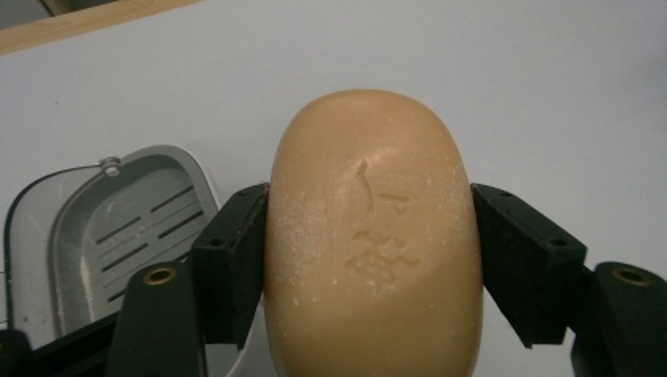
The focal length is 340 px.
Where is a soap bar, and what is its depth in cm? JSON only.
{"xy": [373, 264], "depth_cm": 7.3}
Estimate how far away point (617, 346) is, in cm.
5.2
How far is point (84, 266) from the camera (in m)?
0.167
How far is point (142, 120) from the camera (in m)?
0.249
